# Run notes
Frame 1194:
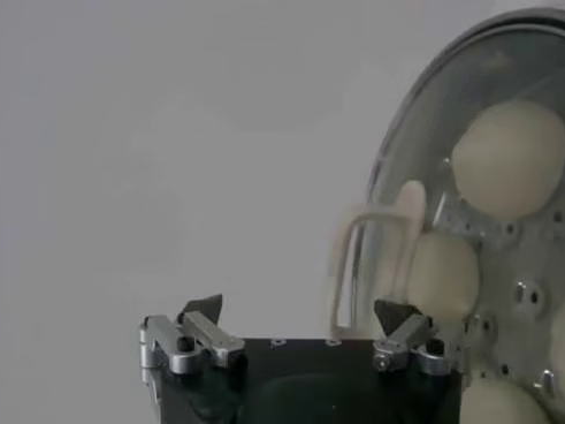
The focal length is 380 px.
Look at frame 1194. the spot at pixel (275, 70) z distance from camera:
510 millimeters
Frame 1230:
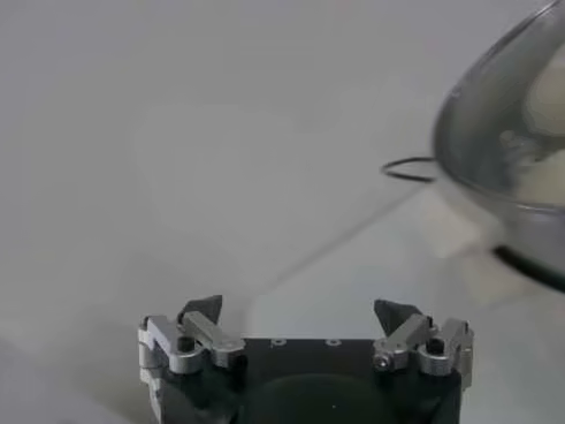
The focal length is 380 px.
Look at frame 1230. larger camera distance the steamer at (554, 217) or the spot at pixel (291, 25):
The spot at pixel (291, 25)
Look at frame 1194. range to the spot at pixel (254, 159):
539 millimeters
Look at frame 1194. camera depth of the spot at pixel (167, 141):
534 millimeters
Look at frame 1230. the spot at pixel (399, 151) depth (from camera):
631 millimeters
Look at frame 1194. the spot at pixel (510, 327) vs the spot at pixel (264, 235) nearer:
The spot at pixel (510, 327)
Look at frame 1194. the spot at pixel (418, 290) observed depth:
314 millimeters
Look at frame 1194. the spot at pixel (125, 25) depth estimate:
511 millimeters
